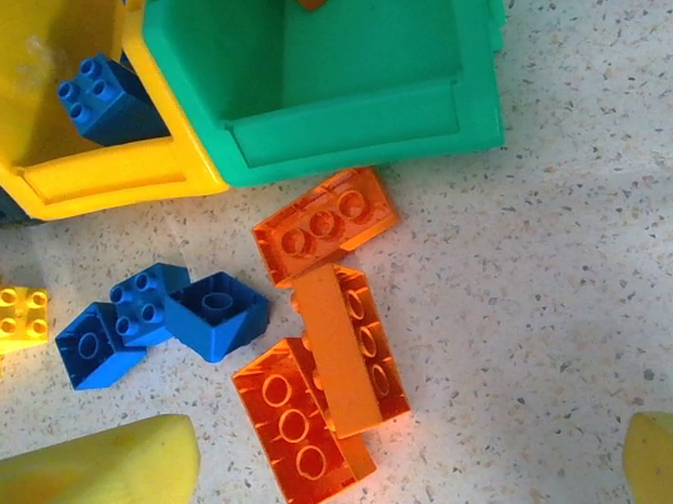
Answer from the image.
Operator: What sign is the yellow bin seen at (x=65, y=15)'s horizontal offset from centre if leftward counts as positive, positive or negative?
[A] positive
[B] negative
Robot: A
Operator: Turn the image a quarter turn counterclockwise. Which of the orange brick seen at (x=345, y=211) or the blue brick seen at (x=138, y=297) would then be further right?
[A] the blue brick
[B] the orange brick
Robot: A
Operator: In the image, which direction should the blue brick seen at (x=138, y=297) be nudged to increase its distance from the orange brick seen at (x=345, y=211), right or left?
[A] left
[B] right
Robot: A
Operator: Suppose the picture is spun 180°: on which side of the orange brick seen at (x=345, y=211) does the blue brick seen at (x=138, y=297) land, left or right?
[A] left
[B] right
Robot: B
